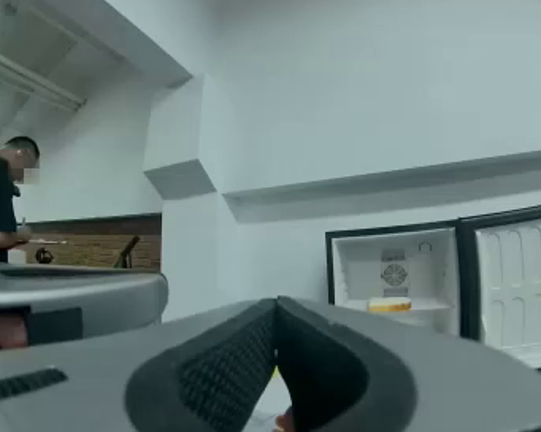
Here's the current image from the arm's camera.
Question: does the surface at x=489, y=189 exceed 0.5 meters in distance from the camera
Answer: yep

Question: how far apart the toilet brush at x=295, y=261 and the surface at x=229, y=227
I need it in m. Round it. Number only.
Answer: no toilet brush in view

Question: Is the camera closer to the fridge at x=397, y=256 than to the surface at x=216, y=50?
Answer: yep

